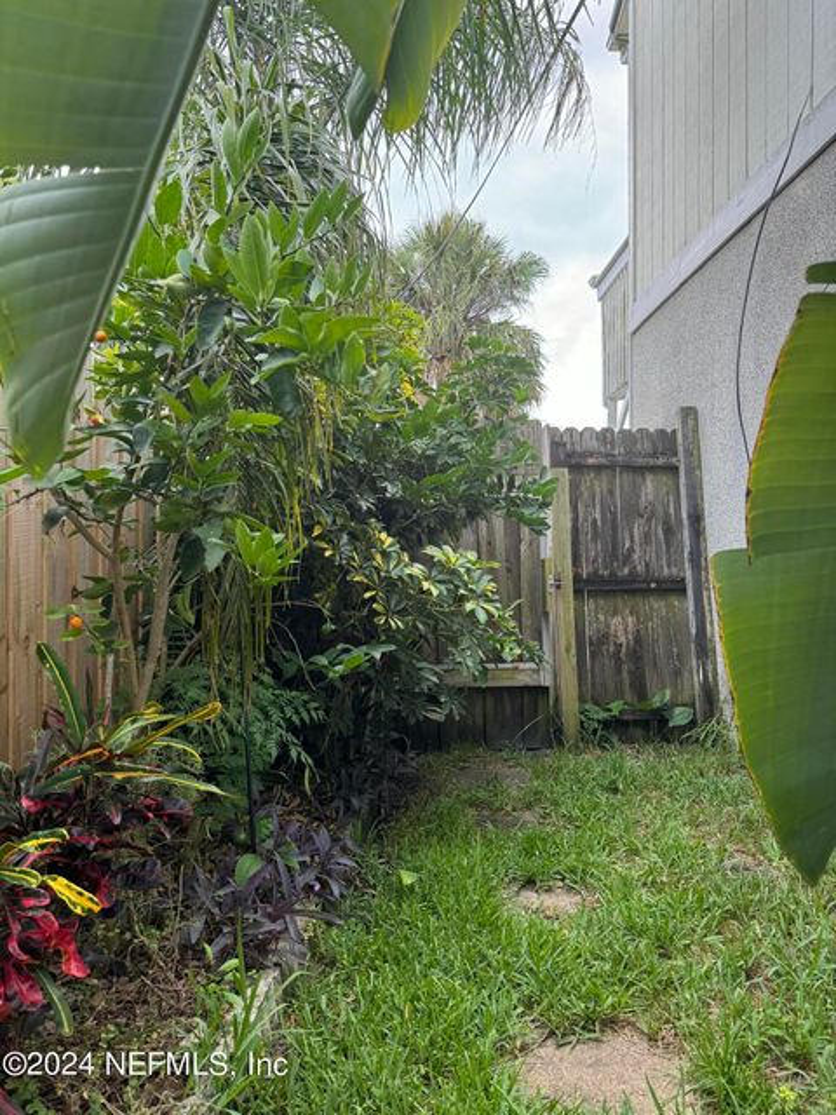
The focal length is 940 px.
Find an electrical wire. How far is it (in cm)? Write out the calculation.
Position in the image: (749, 277)
Edge pixels: (746, 459), (809, 93)
Apparent size = √((809 − 746)² + (459 − 93)²) = 371 px
Real size ≈ 169.1 cm
Distance from the camera = focal length × real size / apparent size = 940 × 169.1 / 371 = 428.4 cm
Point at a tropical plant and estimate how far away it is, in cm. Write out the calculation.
Position in the image: (406, 547)
Edge pixels: (340, 781), (479, 345)
Apparent size = √((479 − 340)² + (781 − 345)²) = 458 px
Real size ≈ 213.6 cm
Distance from the camera = focal length × real size / apparent size = 940 × 213.6 / 458 = 438.4 cm
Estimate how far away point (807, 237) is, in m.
4.515
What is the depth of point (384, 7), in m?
1.556
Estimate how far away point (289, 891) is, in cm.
328.2
